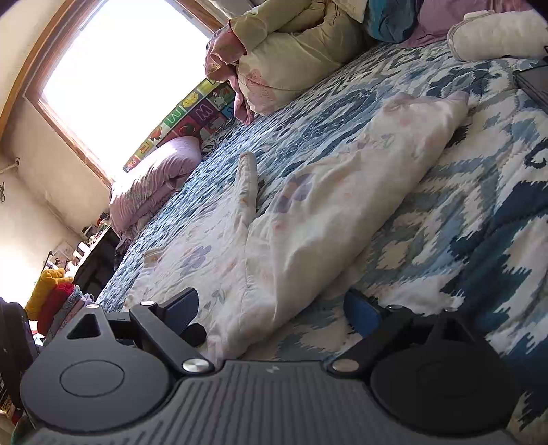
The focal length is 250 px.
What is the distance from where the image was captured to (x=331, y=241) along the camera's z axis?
0.15 metres

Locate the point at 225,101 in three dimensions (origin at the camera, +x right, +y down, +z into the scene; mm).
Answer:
(-310, -896, 1574)

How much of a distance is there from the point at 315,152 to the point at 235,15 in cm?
160.3

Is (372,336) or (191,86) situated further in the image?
(191,86)

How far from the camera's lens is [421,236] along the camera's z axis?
0.12 metres

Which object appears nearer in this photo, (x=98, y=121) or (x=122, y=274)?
(x=122, y=274)

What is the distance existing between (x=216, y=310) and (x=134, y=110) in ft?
6.51

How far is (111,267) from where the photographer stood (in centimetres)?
203.0

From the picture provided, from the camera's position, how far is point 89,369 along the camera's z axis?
44 mm

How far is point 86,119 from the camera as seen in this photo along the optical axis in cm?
154.9

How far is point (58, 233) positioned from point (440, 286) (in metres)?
2.67

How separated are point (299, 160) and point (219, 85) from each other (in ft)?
4.97

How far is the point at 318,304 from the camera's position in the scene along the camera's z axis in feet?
0.48

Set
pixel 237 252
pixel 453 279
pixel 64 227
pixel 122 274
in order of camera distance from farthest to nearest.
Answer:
pixel 64 227 → pixel 122 274 → pixel 237 252 → pixel 453 279

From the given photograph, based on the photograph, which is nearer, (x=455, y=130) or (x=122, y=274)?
(x=455, y=130)

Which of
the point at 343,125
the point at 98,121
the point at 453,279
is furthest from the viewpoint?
the point at 98,121

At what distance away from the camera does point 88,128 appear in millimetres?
1591

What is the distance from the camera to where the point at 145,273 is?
44.2cm

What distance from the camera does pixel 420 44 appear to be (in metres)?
0.35

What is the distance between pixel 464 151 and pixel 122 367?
20.7 centimetres

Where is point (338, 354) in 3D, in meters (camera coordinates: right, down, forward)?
(0.033, 0.061, 0.113)

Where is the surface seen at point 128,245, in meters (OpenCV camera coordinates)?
(-1.019, 0.102, 1.635)

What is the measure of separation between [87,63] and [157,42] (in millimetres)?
629
